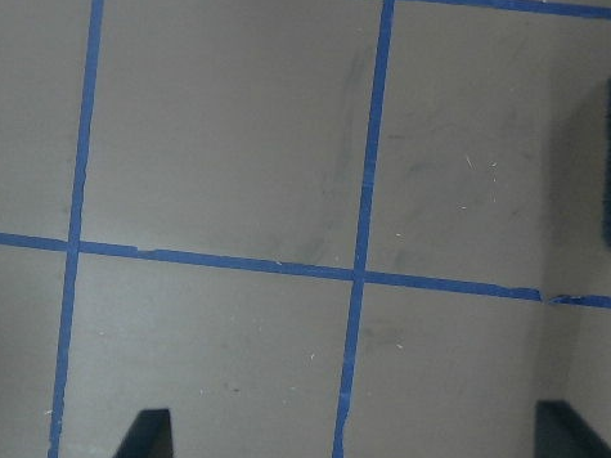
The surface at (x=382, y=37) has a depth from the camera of 484 mm.
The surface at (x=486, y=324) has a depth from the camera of 503 mm.
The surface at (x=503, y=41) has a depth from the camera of 482 mm.
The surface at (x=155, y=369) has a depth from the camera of 513 mm.
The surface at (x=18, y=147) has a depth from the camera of 500 mm.
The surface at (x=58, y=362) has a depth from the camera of 514 mm.
